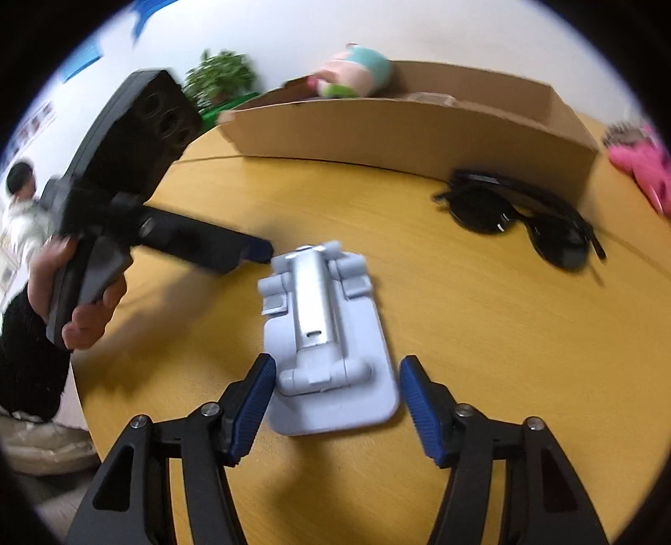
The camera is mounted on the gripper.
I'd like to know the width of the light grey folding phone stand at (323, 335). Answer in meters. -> 0.061 m
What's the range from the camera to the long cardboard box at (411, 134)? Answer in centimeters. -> 17.5 cm
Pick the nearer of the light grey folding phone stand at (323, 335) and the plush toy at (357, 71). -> the light grey folding phone stand
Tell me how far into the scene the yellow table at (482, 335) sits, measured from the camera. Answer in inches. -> 4.8 in
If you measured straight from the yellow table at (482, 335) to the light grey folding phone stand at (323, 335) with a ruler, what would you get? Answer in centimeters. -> 8.5 cm
